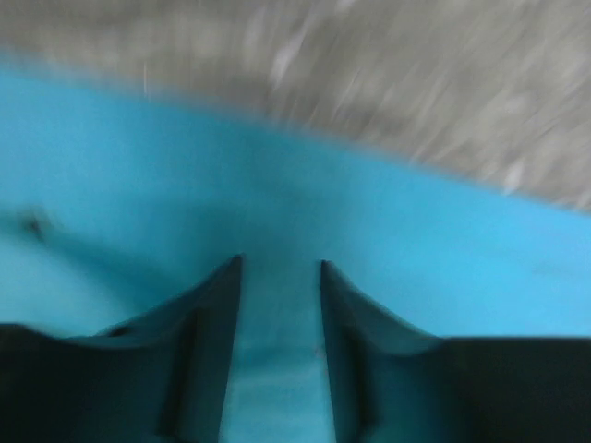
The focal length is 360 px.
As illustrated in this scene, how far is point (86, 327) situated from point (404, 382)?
0.145 metres

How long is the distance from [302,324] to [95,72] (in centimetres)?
13.7

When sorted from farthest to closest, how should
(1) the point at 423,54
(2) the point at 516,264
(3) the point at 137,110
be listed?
1. (2) the point at 516,264
2. (1) the point at 423,54
3. (3) the point at 137,110

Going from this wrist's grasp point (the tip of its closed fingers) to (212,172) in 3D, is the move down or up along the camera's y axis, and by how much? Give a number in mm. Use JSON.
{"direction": "up", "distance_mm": 39}

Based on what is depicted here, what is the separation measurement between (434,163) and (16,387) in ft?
0.597

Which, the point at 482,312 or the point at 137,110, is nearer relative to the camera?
the point at 137,110

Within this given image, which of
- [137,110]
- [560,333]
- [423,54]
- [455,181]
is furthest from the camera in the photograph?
[560,333]

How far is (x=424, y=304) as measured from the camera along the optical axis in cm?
19.9

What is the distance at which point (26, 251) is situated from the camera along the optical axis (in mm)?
134

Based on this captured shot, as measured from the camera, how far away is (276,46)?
5.72 inches

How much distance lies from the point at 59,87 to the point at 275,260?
0.348 ft

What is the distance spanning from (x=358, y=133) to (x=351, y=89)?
0.020 metres

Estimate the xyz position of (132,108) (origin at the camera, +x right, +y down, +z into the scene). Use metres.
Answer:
(-0.060, -0.043, 0.134)

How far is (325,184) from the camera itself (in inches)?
6.49

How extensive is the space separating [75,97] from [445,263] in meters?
0.187

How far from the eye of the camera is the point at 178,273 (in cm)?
15.3

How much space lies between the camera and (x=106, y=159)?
135mm

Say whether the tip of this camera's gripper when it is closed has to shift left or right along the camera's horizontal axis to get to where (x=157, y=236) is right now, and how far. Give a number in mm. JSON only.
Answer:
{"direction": "left", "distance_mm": 50}

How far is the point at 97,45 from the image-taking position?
0.126m

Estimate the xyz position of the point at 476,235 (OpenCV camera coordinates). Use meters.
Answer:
(0.101, 0.007, 0.199)

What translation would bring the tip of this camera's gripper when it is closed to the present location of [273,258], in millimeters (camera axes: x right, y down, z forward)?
(-3, -2, 16)

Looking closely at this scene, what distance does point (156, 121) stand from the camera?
137 mm

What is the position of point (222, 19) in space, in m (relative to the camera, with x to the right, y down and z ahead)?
(-0.028, -0.078, 0.137)

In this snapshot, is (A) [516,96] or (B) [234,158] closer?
(B) [234,158]

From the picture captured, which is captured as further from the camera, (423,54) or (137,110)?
(423,54)

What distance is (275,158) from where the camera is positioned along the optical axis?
0.155m

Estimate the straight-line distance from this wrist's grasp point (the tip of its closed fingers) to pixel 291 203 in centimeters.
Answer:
3.0
